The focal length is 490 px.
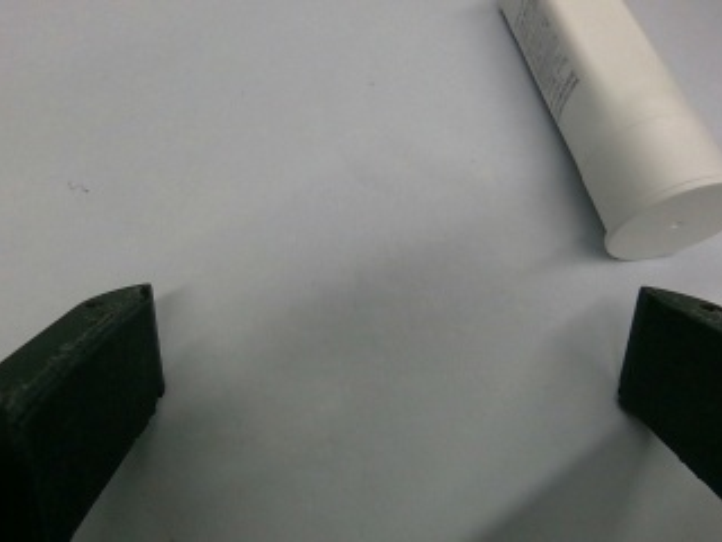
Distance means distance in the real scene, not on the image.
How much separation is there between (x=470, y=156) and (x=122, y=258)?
8.7 cm

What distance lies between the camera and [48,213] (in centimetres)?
11.5

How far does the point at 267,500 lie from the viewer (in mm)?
88

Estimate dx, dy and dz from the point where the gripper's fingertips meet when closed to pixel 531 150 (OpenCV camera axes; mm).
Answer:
(36, -37, 12)

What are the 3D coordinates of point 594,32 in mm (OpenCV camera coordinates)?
(53, -54, 112)

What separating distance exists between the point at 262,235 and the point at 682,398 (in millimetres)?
85

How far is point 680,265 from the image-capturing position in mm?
110

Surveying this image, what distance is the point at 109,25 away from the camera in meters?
0.146

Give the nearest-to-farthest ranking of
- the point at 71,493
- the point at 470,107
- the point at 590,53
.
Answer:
the point at 71,493 → the point at 590,53 → the point at 470,107

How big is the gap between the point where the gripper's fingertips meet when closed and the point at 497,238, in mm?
28

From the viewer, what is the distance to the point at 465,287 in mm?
107

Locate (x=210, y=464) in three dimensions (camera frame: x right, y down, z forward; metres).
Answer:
(-0.028, 0.036, 0.090)

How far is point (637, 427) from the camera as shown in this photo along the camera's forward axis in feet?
0.309

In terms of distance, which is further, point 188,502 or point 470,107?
point 470,107

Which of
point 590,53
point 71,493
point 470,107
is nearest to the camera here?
point 71,493

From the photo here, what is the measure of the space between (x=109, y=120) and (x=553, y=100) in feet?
0.378

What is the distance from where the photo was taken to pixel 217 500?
0.287 ft

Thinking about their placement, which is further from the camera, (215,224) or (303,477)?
(215,224)

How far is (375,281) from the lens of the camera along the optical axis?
0.108m

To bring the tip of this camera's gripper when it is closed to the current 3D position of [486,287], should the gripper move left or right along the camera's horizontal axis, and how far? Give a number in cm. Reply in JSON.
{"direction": "right", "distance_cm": 2.0}

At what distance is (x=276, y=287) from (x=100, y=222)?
0.047 metres

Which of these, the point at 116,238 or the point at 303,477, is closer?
the point at 303,477

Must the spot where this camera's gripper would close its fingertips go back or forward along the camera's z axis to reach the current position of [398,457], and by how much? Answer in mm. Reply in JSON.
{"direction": "back", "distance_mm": 21}

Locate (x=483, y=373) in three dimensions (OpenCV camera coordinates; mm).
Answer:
(25, 21, 99)

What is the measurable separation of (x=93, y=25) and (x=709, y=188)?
167 mm

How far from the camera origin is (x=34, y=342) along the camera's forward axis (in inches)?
2.49

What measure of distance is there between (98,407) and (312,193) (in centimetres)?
6.9
